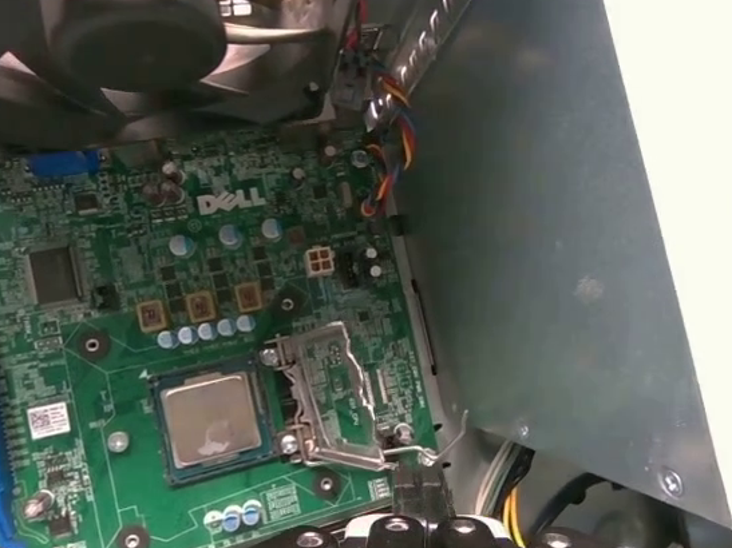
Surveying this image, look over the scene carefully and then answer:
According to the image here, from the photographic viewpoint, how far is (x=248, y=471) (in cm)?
20.7

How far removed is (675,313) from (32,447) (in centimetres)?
21.1

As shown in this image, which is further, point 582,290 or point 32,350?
point 32,350

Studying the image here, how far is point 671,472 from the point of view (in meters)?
0.102

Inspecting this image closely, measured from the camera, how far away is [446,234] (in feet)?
0.634

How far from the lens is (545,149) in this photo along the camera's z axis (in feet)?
0.404

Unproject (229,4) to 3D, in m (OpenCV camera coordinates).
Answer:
(-0.040, -0.080, 0.159)

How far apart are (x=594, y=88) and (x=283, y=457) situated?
0.172m

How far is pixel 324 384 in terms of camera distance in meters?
0.217

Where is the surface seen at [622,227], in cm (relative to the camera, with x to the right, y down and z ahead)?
(5.1, -0.9, 10.3)

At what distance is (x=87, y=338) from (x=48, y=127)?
0.279 feet

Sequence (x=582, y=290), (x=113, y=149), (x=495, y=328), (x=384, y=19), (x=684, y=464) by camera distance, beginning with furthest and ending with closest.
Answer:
(x=113, y=149), (x=384, y=19), (x=495, y=328), (x=582, y=290), (x=684, y=464)

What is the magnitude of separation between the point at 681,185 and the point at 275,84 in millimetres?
113

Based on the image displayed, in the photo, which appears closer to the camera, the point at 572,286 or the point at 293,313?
the point at 572,286

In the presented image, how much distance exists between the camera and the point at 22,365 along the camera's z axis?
19.6cm

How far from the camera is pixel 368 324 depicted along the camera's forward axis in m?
0.223

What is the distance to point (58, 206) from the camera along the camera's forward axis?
0.671 feet

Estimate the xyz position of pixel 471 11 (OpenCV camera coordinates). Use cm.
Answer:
(2.9, -7.1, 14.3)

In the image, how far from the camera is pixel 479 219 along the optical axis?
16.5 cm

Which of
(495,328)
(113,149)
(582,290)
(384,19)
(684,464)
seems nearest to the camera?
(684,464)

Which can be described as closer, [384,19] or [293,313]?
[384,19]

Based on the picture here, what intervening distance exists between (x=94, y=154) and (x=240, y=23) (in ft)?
0.278

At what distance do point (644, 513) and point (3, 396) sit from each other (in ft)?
0.924
